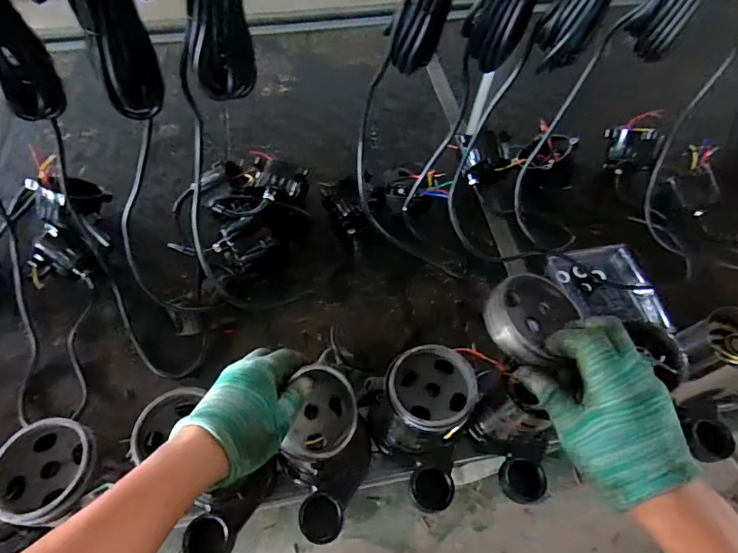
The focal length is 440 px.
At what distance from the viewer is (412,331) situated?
2.275ft

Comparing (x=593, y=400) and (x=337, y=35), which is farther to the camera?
(x=337, y=35)

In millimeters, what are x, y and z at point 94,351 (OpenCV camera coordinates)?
(-411, 112, 663)

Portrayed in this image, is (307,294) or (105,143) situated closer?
(307,294)

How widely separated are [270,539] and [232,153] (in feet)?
3.375

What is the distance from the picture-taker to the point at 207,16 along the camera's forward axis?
0.393m

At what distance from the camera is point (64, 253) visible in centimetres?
65.9

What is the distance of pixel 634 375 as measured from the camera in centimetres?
31.7

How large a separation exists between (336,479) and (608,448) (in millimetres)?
350

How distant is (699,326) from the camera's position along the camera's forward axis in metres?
0.563

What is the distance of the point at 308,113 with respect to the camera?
952 millimetres

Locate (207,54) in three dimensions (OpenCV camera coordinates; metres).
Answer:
(-0.154, -0.213, 0.423)

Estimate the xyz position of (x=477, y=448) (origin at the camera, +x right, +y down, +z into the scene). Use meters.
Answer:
(0.146, 0.232, 0.597)

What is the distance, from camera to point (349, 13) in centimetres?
103.6

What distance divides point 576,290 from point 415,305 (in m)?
0.266

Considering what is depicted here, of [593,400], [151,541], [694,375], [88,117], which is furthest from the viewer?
[88,117]

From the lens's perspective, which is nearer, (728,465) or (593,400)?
(593,400)

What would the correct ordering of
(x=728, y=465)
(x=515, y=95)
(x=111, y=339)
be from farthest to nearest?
(x=728, y=465) → (x=515, y=95) → (x=111, y=339)

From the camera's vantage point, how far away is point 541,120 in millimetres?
768

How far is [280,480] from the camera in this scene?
59.0 cm

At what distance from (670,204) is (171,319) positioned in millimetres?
848

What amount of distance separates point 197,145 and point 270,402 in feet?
1.118

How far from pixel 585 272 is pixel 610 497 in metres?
0.502
